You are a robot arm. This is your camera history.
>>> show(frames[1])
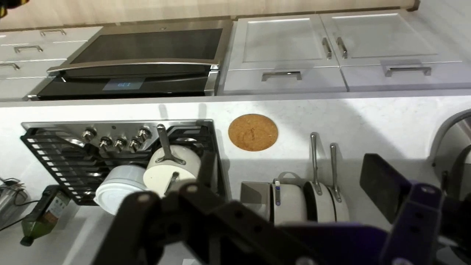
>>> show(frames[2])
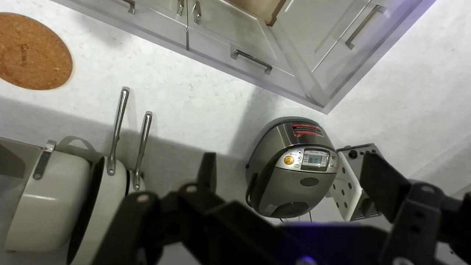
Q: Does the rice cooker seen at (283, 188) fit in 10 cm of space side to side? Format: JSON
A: {"result": false}
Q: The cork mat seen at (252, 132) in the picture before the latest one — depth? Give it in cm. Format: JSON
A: {"result_cm": 98.0}
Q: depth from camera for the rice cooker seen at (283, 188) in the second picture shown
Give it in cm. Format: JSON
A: {"result_cm": 78.0}
